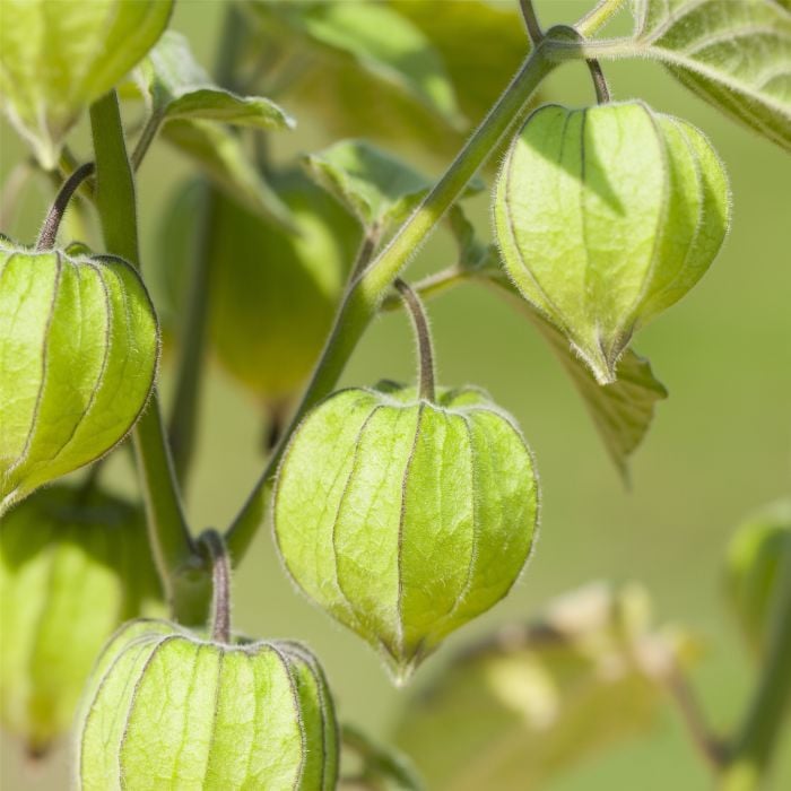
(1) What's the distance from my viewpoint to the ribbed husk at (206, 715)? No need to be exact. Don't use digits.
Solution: Twenty-nine centimetres
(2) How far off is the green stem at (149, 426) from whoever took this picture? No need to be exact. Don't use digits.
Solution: Thirty centimetres
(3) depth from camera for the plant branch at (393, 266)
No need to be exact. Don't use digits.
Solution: Thirty centimetres
